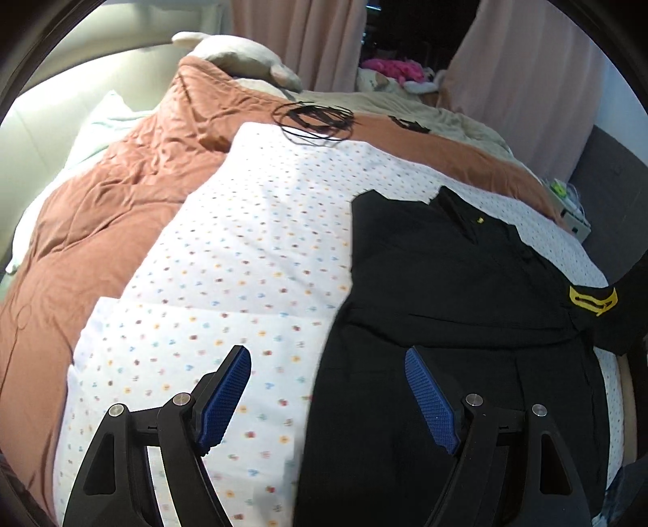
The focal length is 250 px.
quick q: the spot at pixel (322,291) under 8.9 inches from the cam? nope
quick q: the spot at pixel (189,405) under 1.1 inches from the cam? nope
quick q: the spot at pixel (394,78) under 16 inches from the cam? nope
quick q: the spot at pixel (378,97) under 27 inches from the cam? nope
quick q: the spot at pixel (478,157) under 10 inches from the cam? nope
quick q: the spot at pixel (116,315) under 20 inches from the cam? yep
